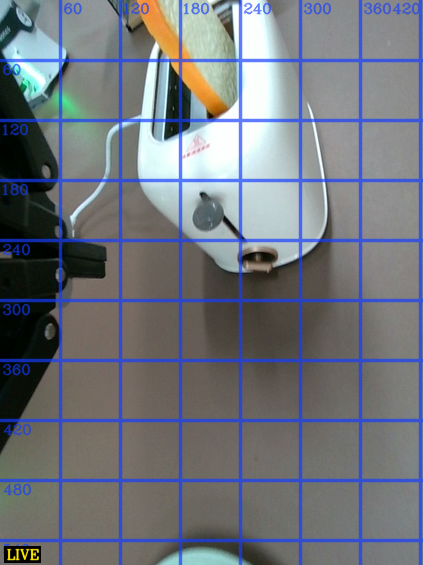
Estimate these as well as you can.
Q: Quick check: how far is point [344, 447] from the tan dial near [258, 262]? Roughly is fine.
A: About 17 cm.
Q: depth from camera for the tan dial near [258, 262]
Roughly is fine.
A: About 33 cm.
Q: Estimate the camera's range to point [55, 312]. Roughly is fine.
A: About 52 cm.
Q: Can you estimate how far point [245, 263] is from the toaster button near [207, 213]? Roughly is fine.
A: About 10 cm.
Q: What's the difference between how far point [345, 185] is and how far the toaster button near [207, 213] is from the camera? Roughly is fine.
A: About 11 cm.
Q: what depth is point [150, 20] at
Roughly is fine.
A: About 22 cm.
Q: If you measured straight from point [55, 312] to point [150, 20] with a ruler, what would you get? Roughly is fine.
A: About 42 cm.
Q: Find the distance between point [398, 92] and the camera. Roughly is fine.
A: About 36 cm.
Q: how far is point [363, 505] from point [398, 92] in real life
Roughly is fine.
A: About 40 cm.
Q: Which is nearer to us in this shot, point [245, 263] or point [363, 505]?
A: Point [363, 505].
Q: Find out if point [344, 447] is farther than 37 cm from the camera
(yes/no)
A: No.
